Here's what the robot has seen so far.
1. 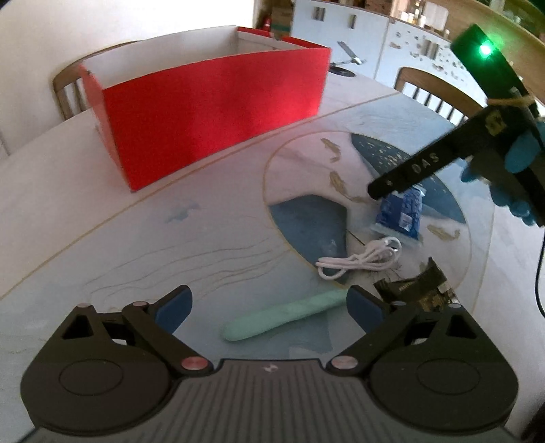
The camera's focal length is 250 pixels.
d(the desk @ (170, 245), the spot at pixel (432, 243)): 23.9 cm
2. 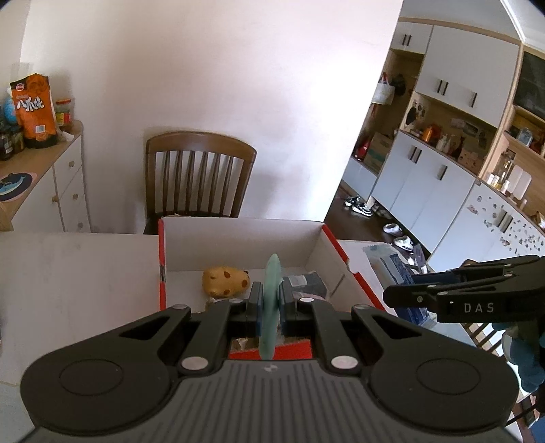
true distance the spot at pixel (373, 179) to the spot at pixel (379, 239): 72.3 cm
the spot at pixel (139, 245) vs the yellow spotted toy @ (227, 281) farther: The spot at pixel (139, 245)
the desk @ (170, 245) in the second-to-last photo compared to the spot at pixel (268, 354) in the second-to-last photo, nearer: The spot at pixel (268, 354) in the second-to-last photo
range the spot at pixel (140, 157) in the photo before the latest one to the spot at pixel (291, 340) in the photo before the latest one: 19.3 cm
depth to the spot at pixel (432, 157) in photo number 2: 192.7 cm
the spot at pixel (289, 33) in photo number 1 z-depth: 211.4 cm
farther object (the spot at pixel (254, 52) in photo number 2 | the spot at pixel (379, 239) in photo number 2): The spot at pixel (379, 239) in photo number 2
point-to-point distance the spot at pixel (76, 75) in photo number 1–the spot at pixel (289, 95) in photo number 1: 91.0 cm
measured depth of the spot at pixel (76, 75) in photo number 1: 61.2 cm
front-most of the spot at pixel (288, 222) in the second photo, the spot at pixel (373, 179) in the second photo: The spot at pixel (288, 222) in the second photo
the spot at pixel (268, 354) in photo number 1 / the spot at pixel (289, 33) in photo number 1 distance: 289.3 cm
